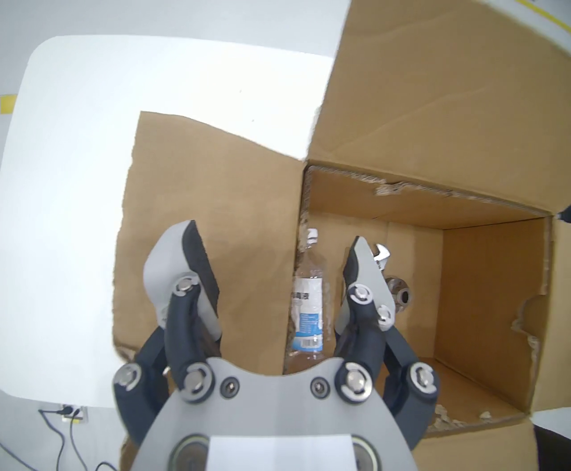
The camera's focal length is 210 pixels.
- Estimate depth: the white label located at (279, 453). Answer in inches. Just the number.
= 2
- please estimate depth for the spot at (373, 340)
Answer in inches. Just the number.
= 3
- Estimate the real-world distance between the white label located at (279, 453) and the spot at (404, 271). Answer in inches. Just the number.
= 15
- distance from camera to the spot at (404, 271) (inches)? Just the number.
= 14
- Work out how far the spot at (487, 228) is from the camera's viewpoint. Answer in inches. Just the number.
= 12
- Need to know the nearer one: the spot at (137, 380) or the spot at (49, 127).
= spot at (137, 380)
